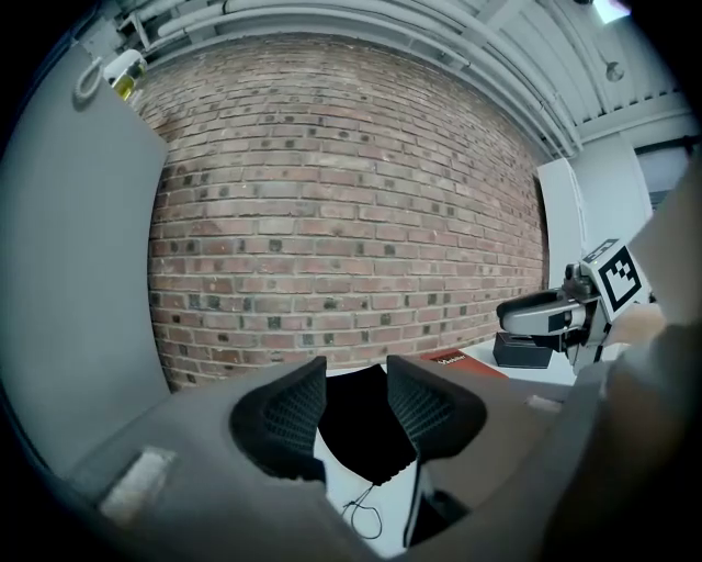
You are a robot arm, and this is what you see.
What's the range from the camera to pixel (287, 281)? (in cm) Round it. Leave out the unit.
48
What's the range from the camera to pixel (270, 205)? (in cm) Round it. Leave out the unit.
45
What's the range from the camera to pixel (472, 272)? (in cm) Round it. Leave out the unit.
63
